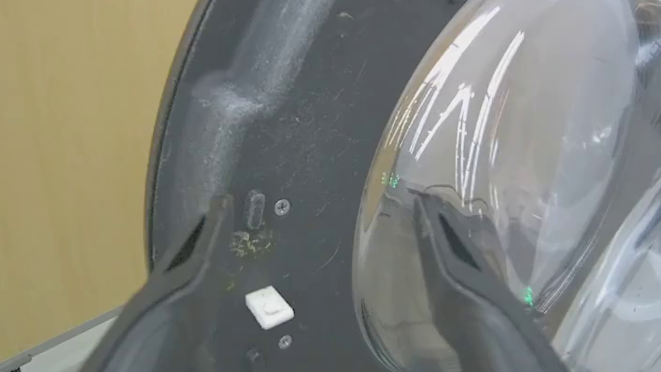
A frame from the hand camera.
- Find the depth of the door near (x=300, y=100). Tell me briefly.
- In this image, the depth of the door near (x=300, y=100) is roughly 20.4 cm.
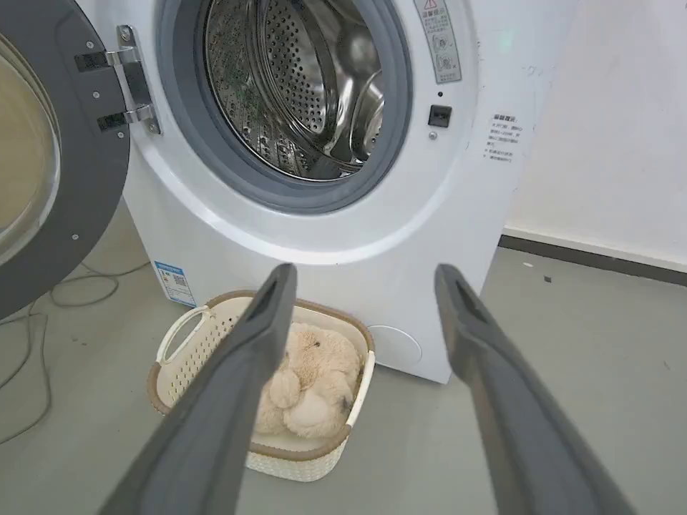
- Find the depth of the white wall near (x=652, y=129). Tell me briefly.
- In this image, the depth of the white wall near (x=652, y=129) is roughly 71.4 cm.
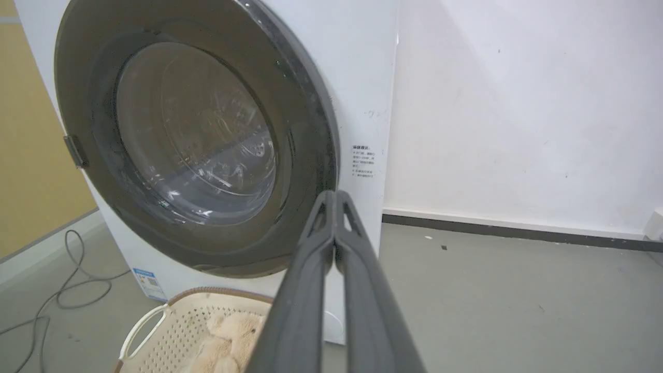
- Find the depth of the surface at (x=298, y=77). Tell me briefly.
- In this image, the depth of the surface at (x=298, y=77) is roughly 28.0 cm.
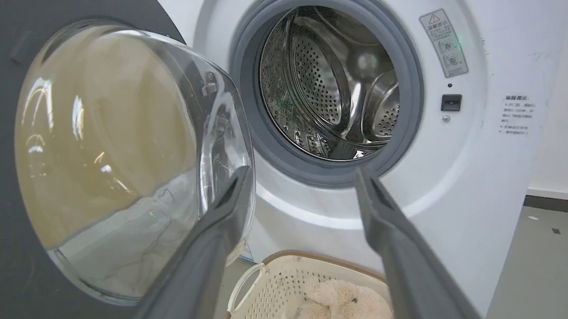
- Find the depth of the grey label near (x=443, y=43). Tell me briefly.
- In this image, the depth of the grey label near (x=443, y=43) is roughly 30.1 cm.
